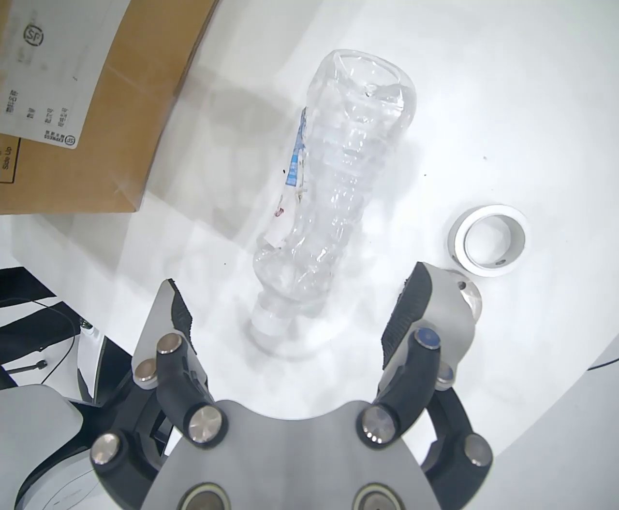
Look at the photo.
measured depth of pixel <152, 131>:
8.1 inches
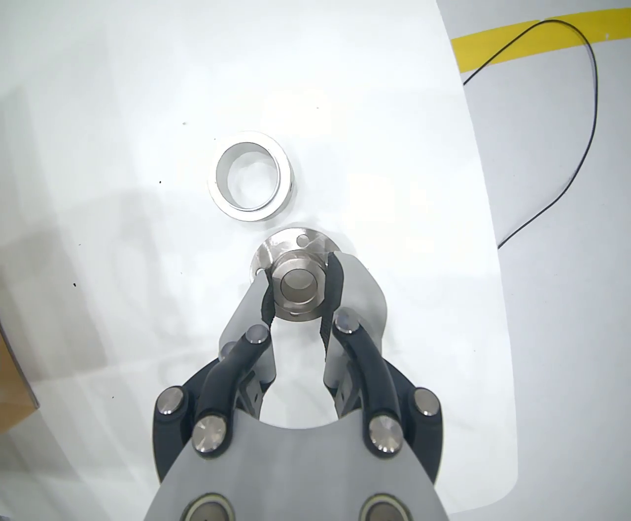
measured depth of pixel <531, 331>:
27.1 inches
